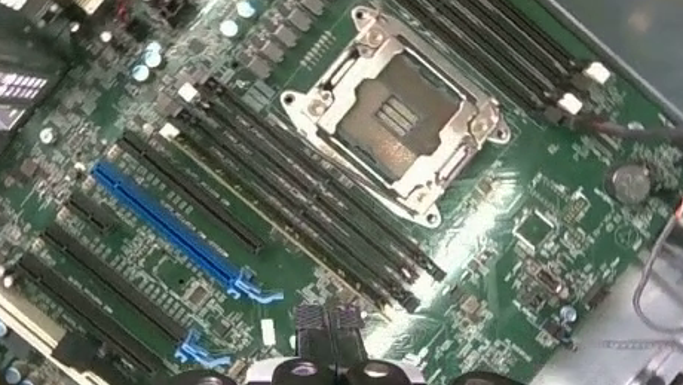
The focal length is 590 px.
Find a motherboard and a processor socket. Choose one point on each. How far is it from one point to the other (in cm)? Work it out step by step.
Motherboard: pixel (317, 107), depth ≈ 29.3 cm
Processor socket: pixel (392, 112), depth ≈ 29.7 cm
Offset across the image ≈ 3.9 cm
Depth offset = 29.7 − 29.3 = 0.4 cm
Distance = √(offset across the image² + depth offset²) = √(3.9² + 0.4²) = 3.9 cm
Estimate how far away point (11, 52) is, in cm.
24.0
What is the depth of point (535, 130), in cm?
30.0
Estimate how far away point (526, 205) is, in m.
0.301
